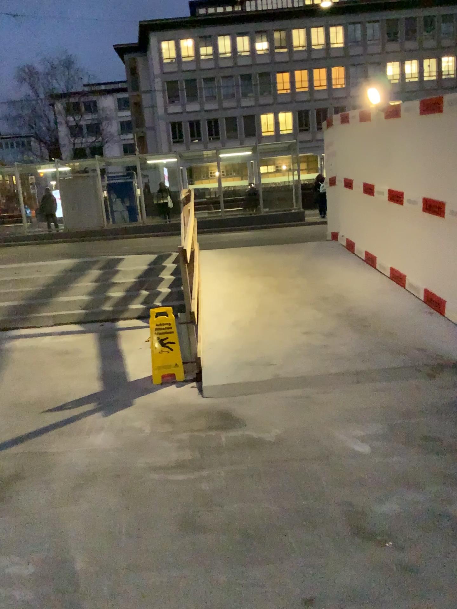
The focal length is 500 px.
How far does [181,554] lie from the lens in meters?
2.16

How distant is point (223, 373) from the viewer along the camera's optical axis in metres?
4.16

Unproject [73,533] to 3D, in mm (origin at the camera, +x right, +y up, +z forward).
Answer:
(-720, -1101, 2359)

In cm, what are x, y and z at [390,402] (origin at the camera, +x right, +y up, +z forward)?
(113, -72, 348)

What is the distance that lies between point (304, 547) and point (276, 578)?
202 millimetres

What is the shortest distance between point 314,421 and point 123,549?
60.1 inches

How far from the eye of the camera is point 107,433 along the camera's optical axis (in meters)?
3.37

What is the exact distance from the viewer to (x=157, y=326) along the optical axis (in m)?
4.49

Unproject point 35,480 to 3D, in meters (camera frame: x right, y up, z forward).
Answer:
(-1.08, -1.03, 2.85)

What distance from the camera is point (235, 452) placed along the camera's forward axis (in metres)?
2.99

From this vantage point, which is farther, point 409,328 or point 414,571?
point 409,328

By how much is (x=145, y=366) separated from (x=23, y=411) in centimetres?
118

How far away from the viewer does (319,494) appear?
2.50m

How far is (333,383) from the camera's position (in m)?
3.87

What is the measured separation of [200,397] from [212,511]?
1413mm

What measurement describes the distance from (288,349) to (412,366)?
42.0 inches

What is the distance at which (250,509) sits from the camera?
7.97 ft

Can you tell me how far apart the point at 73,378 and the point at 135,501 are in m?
2.25

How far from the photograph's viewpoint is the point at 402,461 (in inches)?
108
